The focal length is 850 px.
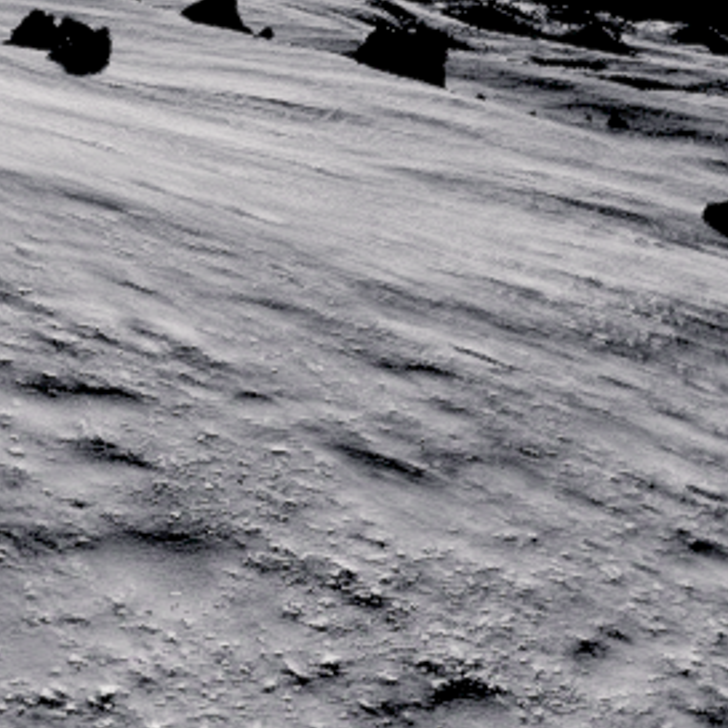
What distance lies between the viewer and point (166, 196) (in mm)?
16351

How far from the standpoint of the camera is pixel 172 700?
476cm

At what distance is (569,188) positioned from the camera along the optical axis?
38.6m

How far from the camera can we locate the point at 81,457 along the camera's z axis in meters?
6.78

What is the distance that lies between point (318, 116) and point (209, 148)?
20608 millimetres

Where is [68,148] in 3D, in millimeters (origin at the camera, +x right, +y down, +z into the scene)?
(-5513, -4030, 18213)

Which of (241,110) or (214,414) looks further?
(241,110)

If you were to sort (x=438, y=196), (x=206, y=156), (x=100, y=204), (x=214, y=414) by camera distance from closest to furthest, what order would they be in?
(x=214, y=414) → (x=100, y=204) → (x=206, y=156) → (x=438, y=196)

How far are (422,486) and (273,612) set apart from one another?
259 centimetres

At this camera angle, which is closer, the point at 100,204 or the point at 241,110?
the point at 100,204

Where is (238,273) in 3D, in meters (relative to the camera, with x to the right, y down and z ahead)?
(-1.65, -1.20, 12.57)

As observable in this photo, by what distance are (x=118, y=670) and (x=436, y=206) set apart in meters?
22.4

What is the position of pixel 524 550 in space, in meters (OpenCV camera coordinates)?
(1.44, 1.67, 7.36)

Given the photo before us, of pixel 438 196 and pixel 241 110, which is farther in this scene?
pixel 241 110

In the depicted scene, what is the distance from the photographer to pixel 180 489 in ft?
22.1

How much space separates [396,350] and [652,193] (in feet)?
119

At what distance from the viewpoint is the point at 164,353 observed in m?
9.02

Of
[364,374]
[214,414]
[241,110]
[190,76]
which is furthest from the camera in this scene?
[190,76]

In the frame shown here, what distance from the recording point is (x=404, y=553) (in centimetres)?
677

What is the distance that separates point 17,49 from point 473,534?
4892cm

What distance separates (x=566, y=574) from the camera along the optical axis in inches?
282

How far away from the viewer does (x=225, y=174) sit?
21.5 meters

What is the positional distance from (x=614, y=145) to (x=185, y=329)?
222 feet
